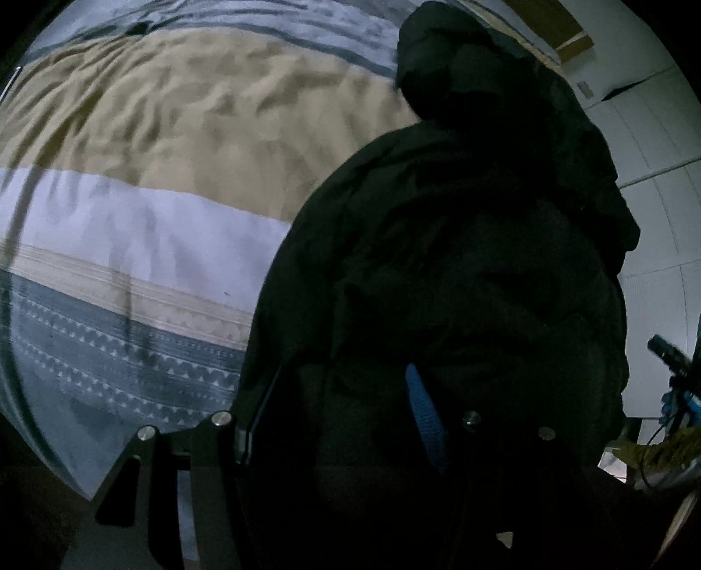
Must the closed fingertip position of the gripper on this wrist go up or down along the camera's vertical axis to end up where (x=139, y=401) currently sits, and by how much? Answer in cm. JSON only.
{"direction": "down", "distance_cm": 2.1}

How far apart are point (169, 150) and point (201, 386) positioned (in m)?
0.15

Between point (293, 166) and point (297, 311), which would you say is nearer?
point (297, 311)

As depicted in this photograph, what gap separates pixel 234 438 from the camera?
0.07m

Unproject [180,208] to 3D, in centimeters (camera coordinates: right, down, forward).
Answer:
(-9.7, -5.1, 13.0)

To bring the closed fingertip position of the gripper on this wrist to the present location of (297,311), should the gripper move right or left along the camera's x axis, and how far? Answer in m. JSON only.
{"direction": "left", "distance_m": 0.021}

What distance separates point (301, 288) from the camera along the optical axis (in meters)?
0.12

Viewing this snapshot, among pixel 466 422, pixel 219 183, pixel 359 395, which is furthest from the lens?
pixel 219 183

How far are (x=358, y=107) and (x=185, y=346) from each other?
208 mm

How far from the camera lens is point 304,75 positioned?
164 mm

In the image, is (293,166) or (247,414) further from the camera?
(293,166)

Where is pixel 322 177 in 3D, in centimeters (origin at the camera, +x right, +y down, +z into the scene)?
(-1.6, -7.6, 16.0)

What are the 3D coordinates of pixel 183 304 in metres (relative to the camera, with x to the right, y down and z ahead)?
(-0.085, 0.004, 0.122)

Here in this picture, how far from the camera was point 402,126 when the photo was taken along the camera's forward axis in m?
0.19

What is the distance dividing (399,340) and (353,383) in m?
0.03

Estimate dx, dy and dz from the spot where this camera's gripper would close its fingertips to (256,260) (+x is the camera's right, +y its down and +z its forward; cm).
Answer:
(-4.9, -5.4, 0.9)

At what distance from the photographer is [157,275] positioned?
0.12m

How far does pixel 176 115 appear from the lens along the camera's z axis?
5.06 inches

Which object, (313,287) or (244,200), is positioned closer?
(313,287)

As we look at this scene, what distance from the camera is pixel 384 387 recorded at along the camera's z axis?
0.12 metres

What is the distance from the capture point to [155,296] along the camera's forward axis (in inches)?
4.61

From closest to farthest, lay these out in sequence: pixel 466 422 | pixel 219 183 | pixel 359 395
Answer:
pixel 466 422 → pixel 359 395 → pixel 219 183

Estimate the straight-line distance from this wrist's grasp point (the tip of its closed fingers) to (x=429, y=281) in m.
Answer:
0.06

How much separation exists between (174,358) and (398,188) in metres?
0.14

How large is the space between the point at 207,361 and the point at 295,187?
11.1 cm

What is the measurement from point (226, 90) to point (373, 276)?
0.579ft

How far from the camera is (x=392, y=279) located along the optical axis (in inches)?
5.05
